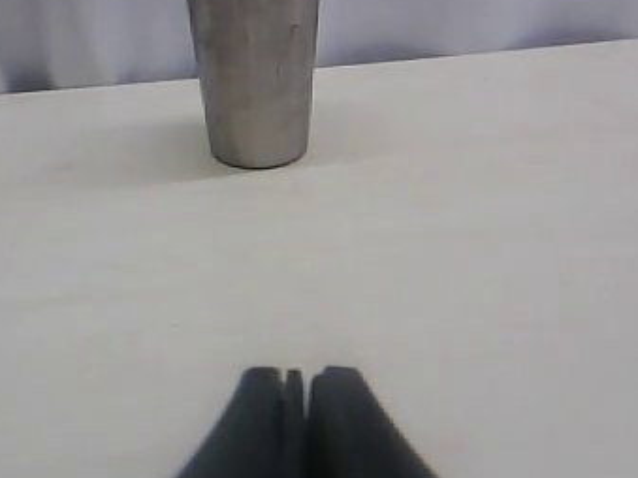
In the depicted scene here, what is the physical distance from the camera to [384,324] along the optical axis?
0.423 m

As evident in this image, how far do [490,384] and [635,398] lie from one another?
2.28 inches

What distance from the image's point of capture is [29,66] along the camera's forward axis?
64.7 centimetres

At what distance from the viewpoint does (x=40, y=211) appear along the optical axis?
513 millimetres

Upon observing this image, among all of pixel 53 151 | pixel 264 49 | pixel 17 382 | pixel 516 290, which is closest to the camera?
pixel 17 382

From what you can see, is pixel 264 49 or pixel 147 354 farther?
pixel 264 49

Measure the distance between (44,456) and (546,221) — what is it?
28.3cm

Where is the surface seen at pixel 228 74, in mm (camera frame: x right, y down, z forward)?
(-50, -92, 514)

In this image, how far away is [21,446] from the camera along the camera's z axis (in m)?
0.360

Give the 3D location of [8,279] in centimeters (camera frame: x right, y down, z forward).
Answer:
(-15.3, 2.0, 45.7)

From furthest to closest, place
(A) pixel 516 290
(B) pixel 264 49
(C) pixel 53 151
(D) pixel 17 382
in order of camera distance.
(C) pixel 53 151, (B) pixel 264 49, (A) pixel 516 290, (D) pixel 17 382

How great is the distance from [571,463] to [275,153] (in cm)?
26.8

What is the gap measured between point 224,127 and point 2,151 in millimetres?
146

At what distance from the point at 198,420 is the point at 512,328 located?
14.8 centimetres

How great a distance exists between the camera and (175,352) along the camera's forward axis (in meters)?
0.406

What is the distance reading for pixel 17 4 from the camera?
622 mm

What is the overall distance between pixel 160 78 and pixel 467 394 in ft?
1.259

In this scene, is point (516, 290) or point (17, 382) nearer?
point (17, 382)

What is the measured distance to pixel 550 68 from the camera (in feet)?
2.220

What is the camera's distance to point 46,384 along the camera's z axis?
391 millimetres

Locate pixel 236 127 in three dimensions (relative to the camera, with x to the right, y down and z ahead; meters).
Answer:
(-0.048, -0.065, 0.536)

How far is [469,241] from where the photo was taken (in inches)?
18.91

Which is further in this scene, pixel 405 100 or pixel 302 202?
pixel 405 100
